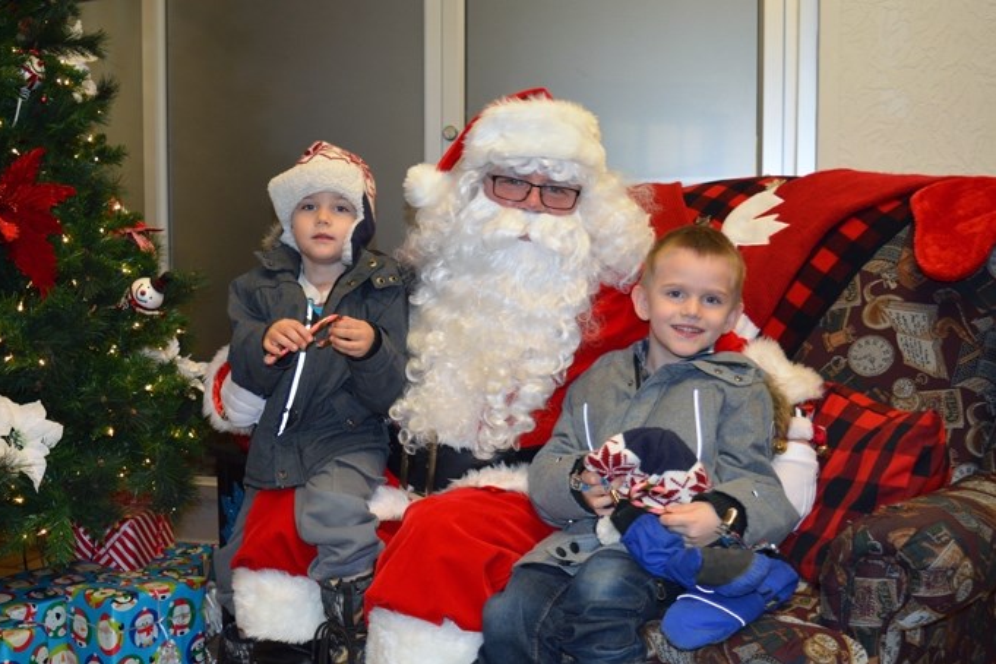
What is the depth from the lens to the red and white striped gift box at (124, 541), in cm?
286.3
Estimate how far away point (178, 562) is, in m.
2.680
